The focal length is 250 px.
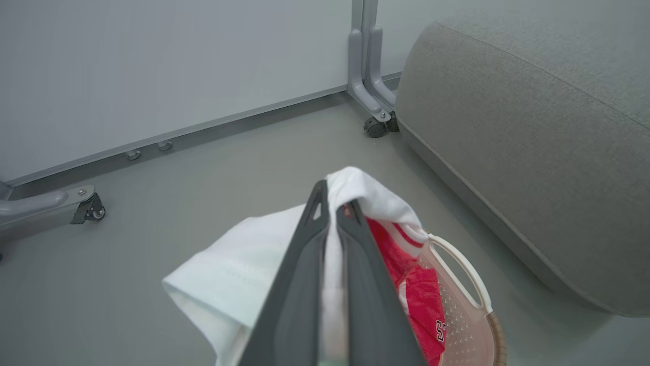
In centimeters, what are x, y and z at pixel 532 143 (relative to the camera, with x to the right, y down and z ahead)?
(28.5, -4.4, 33.3)

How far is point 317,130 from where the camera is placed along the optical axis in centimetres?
75.5

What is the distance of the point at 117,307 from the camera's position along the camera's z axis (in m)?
0.441

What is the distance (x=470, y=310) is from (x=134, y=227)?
666 millimetres

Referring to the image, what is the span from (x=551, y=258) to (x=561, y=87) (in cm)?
24.3

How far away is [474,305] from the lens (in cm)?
30.5

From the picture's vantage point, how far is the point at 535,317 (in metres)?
0.410

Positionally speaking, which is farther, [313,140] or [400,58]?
[400,58]

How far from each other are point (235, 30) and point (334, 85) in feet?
1.046

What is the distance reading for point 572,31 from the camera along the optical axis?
343 mm

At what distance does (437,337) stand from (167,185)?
26.09 inches

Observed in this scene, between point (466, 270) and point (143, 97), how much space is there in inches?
28.38

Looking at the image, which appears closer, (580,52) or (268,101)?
(580,52)

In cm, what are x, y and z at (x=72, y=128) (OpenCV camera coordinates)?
(-57.9, -10.7, 53.9)

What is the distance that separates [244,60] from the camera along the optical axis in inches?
23.99

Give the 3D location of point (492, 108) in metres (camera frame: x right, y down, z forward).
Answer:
(0.255, -0.101, 0.373)

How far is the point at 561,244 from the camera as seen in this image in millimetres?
332

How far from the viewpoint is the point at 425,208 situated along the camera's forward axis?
0.563 meters

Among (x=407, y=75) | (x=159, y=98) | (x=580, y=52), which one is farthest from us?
(x=159, y=98)

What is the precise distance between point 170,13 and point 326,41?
36.6 centimetres

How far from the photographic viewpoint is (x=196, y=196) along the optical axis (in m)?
0.604

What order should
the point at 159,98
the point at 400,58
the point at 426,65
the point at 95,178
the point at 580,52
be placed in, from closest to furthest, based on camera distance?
the point at 580,52 < the point at 426,65 < the point at 159,98 < the point at 95,178 < the point at 400,58

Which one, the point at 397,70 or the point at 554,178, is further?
the point at 397,70
